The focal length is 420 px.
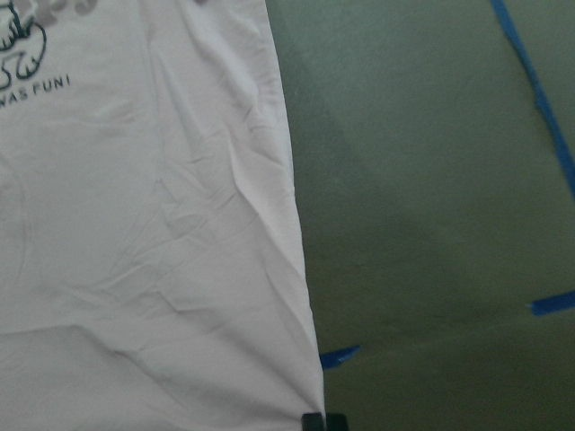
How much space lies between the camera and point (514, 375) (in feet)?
0.85

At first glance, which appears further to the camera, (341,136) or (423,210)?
(341,136)

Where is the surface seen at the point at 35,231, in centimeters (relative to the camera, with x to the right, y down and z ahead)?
(-19.3, 1.3, 31.6)

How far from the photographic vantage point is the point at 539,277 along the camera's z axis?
27.2cm

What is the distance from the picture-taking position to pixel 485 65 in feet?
1.02

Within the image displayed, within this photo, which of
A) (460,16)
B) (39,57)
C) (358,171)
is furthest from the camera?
(39,57)

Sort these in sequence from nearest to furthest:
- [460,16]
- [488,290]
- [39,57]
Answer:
[488,290]
[460,16]
[39,57]

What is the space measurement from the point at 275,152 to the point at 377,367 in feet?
0.53

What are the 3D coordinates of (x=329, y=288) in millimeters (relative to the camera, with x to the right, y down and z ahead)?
(28, 51, 284)

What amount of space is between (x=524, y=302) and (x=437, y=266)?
58 mm

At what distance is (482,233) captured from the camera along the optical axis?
0.927ft

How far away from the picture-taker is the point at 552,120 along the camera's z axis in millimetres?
296

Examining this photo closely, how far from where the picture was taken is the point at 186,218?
0.30 m

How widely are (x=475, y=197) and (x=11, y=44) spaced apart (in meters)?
0.40

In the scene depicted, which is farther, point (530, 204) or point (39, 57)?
point (39, 57)

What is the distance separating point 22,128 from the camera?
13.22 inches

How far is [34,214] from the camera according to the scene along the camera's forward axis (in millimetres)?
320

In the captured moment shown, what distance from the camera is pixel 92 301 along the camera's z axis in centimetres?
29.8

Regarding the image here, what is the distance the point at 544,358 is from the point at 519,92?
18.6 cm

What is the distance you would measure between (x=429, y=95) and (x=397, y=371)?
0.20 m

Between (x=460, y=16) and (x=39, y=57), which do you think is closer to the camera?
(x=460, y=16)

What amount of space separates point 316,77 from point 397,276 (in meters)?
0.16

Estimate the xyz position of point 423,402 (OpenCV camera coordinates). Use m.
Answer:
(0.085, 0.118, 0.260)
